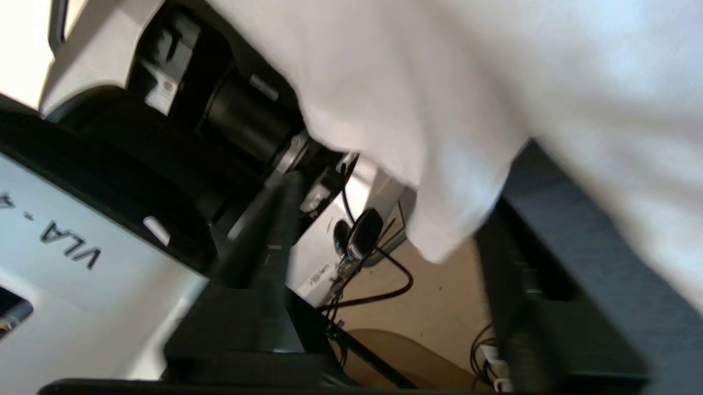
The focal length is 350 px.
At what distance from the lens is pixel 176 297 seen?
21.5cm

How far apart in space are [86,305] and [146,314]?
0.095 ft

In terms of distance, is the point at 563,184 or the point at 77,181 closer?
the point at 563,184

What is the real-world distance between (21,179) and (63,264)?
59mm

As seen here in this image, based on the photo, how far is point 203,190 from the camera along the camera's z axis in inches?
11.67

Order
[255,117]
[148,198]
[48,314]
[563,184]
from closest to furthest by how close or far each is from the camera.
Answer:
[563,184]
[48,314]
[148,198]
[255,117]

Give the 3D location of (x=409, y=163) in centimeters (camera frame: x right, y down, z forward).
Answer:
(1.7, -1.1, 10.6)

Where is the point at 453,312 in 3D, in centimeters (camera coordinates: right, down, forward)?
(28.1, 31.8, 99.0)

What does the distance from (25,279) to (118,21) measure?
1.459 ft

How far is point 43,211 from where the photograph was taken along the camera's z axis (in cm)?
19.9

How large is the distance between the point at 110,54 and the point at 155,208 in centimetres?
39.9

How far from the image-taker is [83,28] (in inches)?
19.41

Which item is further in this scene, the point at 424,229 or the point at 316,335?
the point at 316,335

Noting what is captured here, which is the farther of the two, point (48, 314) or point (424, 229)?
point (48, 314)

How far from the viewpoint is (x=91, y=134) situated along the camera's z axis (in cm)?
26.5

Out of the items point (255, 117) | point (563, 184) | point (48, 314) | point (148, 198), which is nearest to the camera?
point (563, 184)

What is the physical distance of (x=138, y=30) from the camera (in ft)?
1.595

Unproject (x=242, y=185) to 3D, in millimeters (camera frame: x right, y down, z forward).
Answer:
(-105, -13, 334)

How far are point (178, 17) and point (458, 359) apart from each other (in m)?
1.114

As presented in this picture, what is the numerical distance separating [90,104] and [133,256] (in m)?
0.154

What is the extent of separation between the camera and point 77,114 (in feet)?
0.886

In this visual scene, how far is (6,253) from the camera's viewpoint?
0.179 metres

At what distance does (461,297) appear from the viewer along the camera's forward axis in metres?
0.955
